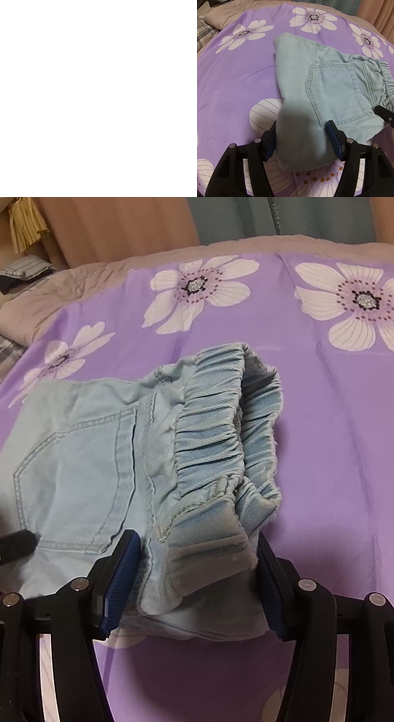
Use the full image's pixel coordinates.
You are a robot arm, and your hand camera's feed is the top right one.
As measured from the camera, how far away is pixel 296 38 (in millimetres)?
138

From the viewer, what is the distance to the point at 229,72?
0.553 feet

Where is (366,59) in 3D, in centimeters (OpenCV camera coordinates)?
(14.6, -8.2, 13.9)

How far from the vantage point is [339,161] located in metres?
0.100

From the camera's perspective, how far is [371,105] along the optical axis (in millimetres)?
127

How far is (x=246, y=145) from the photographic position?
0.237 ft

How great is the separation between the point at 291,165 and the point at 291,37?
0.608ft

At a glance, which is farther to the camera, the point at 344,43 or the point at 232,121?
the point at 344,43

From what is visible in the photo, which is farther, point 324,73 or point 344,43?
point 344,43

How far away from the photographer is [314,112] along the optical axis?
108mm

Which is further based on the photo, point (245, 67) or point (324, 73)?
point (245, 67)

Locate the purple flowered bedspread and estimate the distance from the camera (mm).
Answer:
[228,84], 154 mm

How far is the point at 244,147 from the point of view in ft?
0.227

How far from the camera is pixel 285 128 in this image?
94mm

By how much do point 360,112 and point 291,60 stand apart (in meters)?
0.135

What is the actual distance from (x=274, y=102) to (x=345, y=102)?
11.2 cm

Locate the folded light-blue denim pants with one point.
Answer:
(319,93)

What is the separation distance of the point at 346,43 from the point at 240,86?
14.32 inches

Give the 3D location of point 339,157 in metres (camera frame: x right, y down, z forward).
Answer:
(0.036, 0.050, 0.061)
